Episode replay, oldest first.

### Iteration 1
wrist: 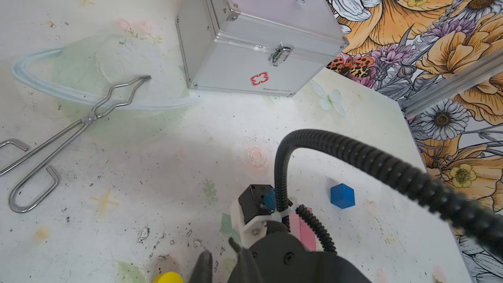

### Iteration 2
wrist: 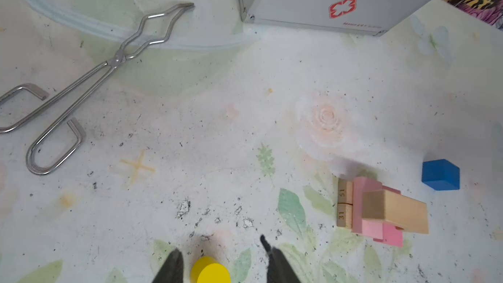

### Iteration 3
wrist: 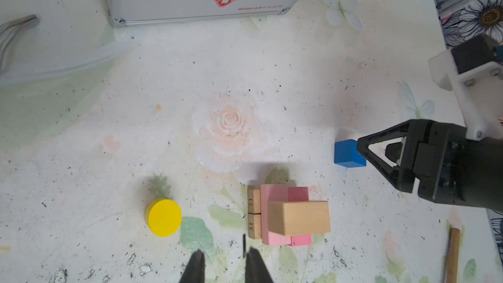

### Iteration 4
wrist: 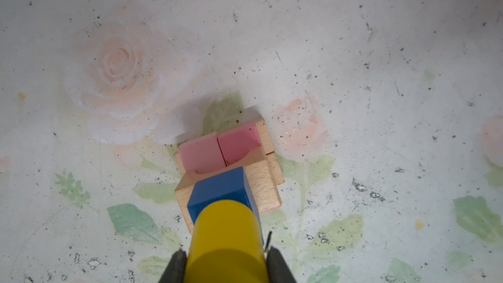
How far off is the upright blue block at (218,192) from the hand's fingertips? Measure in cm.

3

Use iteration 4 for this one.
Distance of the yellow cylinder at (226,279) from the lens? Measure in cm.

8

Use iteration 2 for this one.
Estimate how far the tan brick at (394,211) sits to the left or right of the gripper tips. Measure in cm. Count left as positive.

-17

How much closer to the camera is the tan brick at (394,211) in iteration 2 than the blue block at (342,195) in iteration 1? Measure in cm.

20

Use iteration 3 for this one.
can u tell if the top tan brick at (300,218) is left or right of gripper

right

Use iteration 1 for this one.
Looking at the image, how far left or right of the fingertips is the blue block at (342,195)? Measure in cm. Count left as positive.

-22

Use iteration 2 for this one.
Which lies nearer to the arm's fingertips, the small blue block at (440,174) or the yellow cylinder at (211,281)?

yellow cylinder

